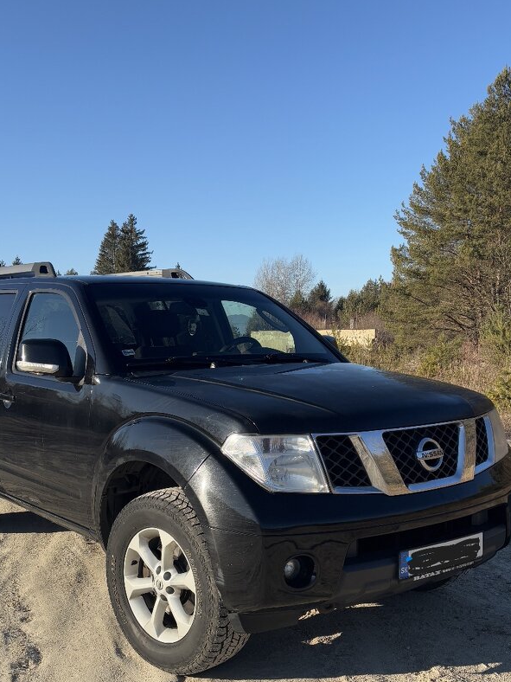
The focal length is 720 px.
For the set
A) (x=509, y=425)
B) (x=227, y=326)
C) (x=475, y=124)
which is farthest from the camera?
(x=475, y=124)

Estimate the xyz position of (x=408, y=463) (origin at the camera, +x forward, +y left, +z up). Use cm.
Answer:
(308, -65, -52)

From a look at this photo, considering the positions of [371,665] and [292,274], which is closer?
[371,665]

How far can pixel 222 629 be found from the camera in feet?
9.37

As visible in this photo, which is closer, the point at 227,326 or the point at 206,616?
the point at 206,616

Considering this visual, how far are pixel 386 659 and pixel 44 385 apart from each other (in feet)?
7.78

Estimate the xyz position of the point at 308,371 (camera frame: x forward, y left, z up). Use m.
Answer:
(3.90, -0.28, -0.17)

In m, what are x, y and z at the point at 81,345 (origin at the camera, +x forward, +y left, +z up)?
(3.99, 0.96, -0.03)

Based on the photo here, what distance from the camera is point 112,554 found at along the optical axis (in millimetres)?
3374

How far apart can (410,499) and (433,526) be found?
0.23m

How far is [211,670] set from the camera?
315 centimetres

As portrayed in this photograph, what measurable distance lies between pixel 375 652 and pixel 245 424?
1.36 metres

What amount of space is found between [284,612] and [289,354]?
196cm

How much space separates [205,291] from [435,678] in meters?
2.69

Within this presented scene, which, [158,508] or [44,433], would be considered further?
[44,433]

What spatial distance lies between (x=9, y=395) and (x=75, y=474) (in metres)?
0.96

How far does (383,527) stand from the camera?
288 cm

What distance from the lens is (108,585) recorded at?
132 inches

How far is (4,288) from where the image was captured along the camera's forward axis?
16.5 ft

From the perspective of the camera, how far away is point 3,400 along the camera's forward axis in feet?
14.9

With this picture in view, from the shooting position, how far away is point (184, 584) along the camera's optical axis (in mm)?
3027

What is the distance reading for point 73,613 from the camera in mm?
3845

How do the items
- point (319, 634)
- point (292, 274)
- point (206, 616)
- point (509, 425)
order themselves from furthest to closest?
1. point (292, 274)
2. point (509, 425)
3. point (319, 634)
4. point (206, 616)
